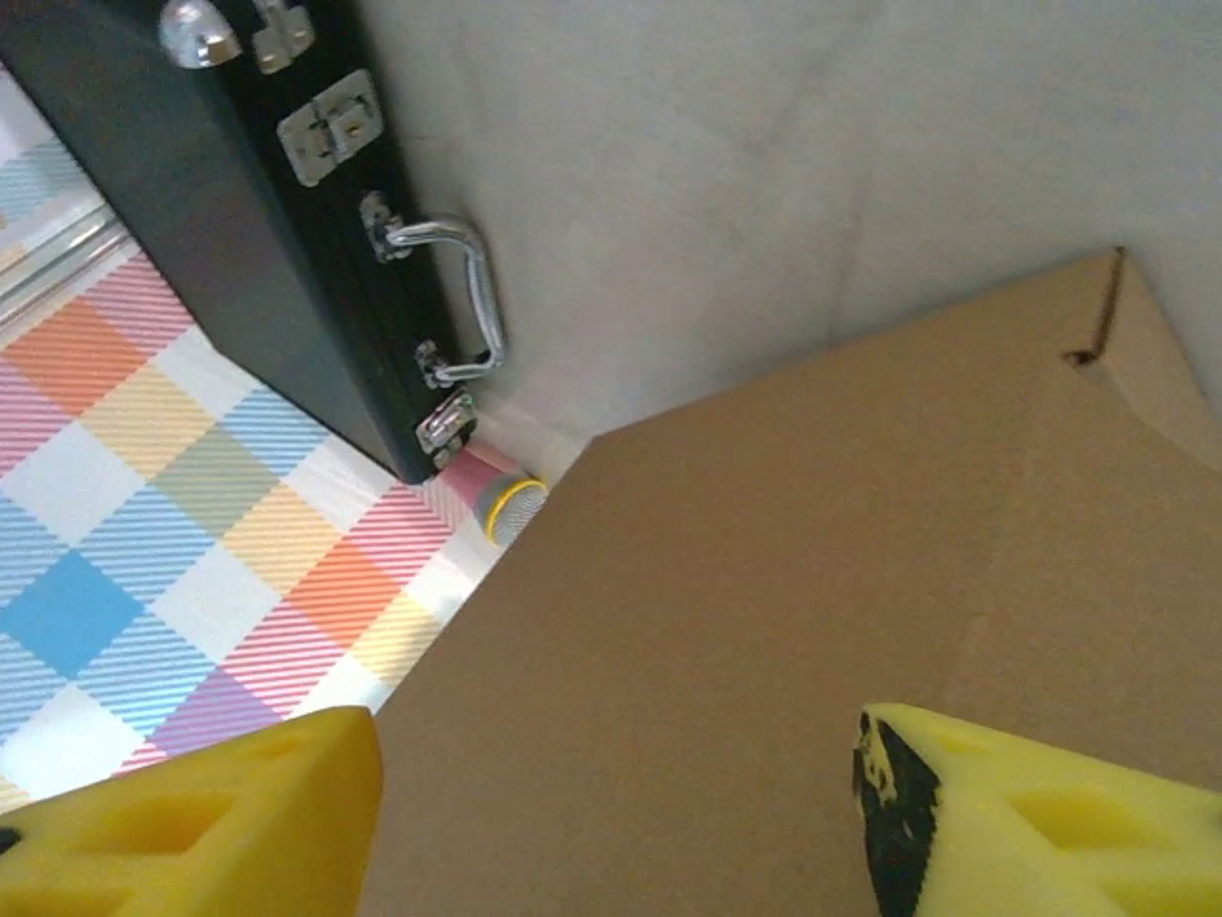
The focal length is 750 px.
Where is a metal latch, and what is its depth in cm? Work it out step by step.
Location: (340, 123)
Edges: (313, 98), (353, 154)
Span in pixels = sqrt((353 - 313)^2 + (154 - 98)^2) = 69 px
True span: about 2.3 cm
Depth = focal length * true span / span in pixels = 750 * 2.3 / 69 = 25.0 cm
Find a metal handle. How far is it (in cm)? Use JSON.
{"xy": [396, 239], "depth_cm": 31.4}
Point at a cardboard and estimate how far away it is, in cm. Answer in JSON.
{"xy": [940, 516], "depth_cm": 14.0}
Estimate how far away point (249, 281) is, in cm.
35.5
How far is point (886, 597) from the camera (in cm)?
13.5
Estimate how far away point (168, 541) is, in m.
0.74
